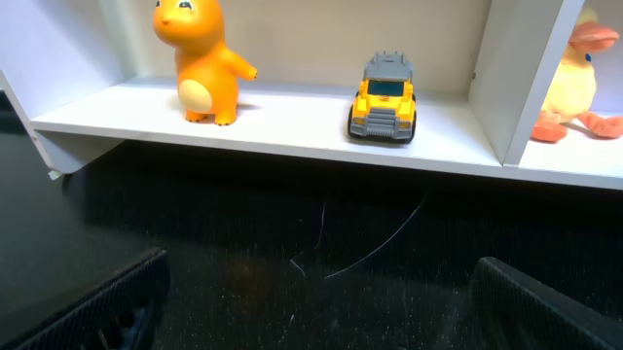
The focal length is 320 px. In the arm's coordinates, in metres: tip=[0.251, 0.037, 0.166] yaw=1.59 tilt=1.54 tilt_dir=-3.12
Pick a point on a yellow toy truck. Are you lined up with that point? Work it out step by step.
Yellow toy truck: pixel (384, 115)
Where the gripper would land if it went straight down: below the image
Error right in the image: about 0.056 m
Error up in the image: about 0.208 m
Image right, in the arm's axes = (cos(yaw), sin(yaw)) = (cos(1.59), sin(1.59)) = (-0.019, 1.000)
Image up, in the arm's axes = (-sin(yaw), cos(yaw)) = (-1.000, -0.019)
Move = error right * image right + error up * image up = 0.056 * (-0.019, 1.000) + 0.208 * (-1.000, -0.019) = (-0.209, 0.052) m
New position = tip + move = (0.251, 0.037) + (-0.209, 0.052) = (0.042, 0.089) m
Distance to move = sqrt((-0.209)^2 + 0.052^2) = 0.215 m
Lined up (within 0.02 m)? 0.215 >= 0.02, so no
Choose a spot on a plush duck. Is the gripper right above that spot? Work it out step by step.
Plush duck: pixel (568, 102)
Where the gripper would land if it went straight down: below the image
Error right in the image: about 0.236 m
Error up in the image: about 0.245 m
Image right, in the arm's axes = (cos(yaw), sin(yaw)) = (cos(1.59), sin(1.59)) = (-0.019, 1.000)
Image up, in the arm's axes = (-sin(yaw), cos(yaw)) = (-1.000, -0.019)
Move = error right * image right + error up * image up = 0.236 * (-0.019, 1.000) + 0.245 * (-1.000, -0.019) = (-0.249, 0.231) m
New position = tip + move = (0.251, 0.037) + (-0.249, 0.231) = (0.002, 0.268) m
Distance to move = sqrt((-0.249)^2 + 0.231^2) = 0.340 m
Lined up (within 0.02 m)? 0.340 >= 0.02, so no
